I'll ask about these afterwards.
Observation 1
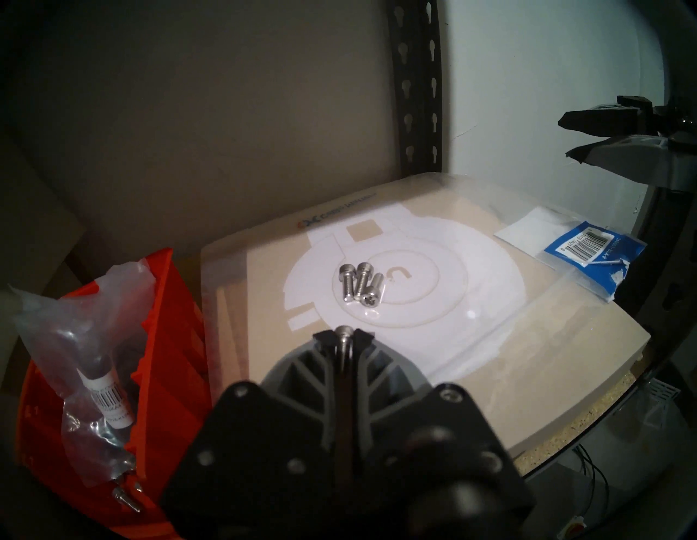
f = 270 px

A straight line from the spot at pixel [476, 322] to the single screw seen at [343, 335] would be 6.1 centimeters long.
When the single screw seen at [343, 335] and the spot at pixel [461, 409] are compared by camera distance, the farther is the single screw seen at [343, 335].
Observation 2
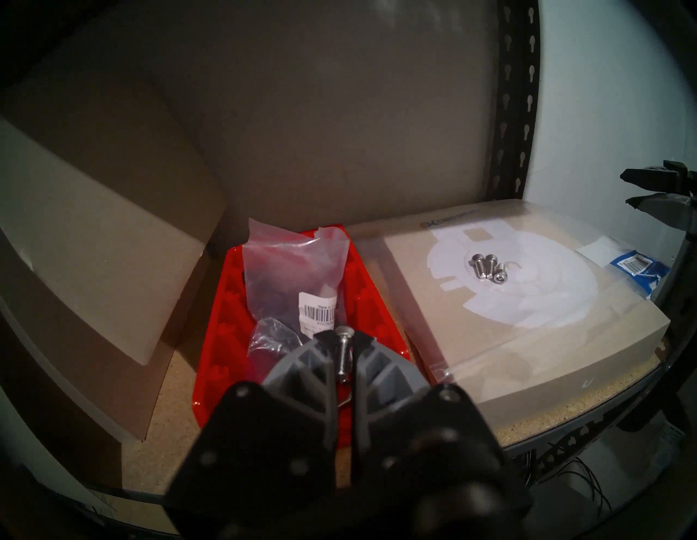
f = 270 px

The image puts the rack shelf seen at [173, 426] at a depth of 17.3 centimeters.
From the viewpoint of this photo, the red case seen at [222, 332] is 15.0 centimeters away.
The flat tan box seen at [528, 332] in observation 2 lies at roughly 15.2 centimeters from the camera.
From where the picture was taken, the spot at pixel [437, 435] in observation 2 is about 6.1 centimeters away.
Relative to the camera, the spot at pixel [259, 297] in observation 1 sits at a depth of 15.9 centimeters.
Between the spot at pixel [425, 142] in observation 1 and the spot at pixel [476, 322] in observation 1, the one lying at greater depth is the spot at pixel [425, 142] in observation 1.
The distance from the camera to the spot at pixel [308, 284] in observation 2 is 16.0 centimeters.
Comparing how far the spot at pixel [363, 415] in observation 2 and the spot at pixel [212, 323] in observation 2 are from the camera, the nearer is the spot at pixel [363, 415] in observation 2.
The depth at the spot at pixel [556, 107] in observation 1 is 36.1 centimeters.
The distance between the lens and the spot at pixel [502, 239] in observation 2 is 23.9 centimeters.
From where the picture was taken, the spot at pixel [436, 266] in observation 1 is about 15.2 centimeters away.
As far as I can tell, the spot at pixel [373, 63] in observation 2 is 28.1 centimeters from the camera.
